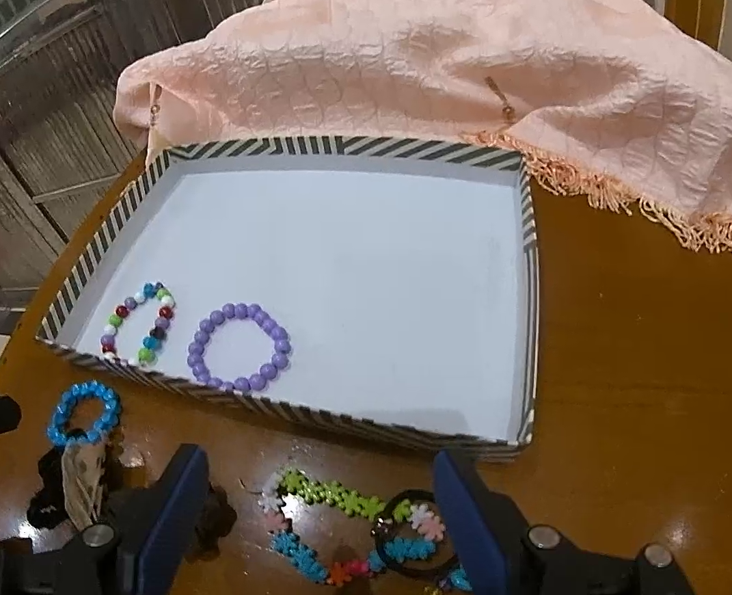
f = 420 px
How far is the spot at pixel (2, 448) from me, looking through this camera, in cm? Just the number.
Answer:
22.4
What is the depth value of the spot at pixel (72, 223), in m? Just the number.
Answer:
1.067
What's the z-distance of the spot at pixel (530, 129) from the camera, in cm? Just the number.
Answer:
35.5
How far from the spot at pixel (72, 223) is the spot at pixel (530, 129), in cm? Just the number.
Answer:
128.5
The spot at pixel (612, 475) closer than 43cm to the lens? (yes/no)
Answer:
Yes.
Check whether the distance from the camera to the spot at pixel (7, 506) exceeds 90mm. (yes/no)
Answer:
Yes.
